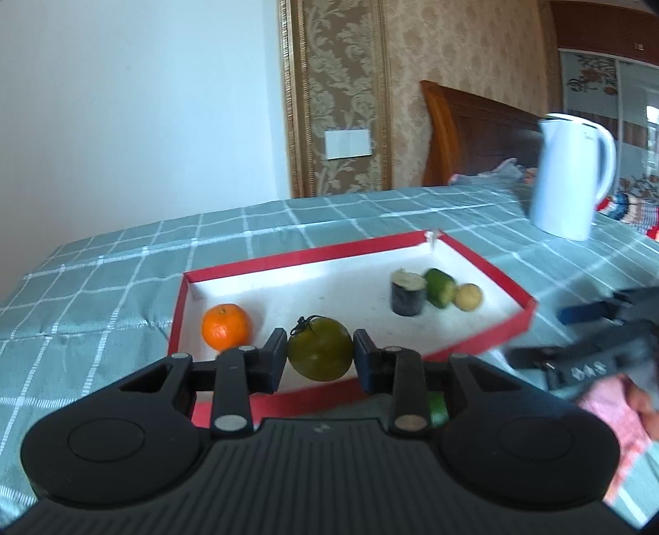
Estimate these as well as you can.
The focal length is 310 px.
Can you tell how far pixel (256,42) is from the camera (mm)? 735 mm.
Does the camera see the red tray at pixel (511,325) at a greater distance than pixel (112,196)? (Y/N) N.
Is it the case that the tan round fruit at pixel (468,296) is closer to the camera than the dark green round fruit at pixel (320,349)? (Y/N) N.
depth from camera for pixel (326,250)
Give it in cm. 35.7 cm.
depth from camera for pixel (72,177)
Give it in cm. 60.6 cm.
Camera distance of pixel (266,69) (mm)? 782 mm.
